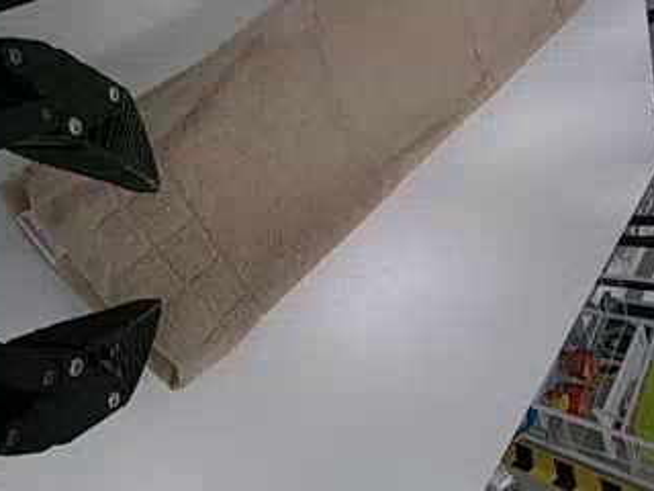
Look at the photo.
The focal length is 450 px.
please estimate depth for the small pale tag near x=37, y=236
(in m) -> 0.219 m
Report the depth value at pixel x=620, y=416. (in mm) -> 1866 mm
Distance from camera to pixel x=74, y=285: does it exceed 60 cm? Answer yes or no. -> no
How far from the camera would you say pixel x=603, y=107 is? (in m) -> 0.701 m
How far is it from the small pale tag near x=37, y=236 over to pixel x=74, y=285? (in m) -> 0.031 m
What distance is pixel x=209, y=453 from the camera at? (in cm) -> 29.0 cm
